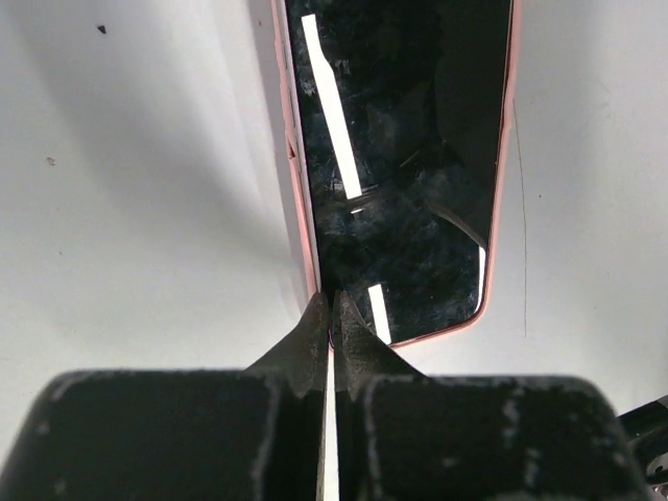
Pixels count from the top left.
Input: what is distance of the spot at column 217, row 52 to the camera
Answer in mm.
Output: 117 mm.
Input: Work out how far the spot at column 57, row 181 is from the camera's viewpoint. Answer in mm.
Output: 120 mm.
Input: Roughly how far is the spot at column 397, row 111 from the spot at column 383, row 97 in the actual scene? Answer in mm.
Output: 6 mm.
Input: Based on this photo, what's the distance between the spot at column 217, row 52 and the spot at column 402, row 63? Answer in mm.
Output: 54 mm.
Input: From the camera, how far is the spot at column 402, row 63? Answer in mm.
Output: 119 mm.
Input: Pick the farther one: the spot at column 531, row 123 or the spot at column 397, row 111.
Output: The spot at column 531, row 123.
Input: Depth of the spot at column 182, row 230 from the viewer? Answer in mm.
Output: 135 mm.
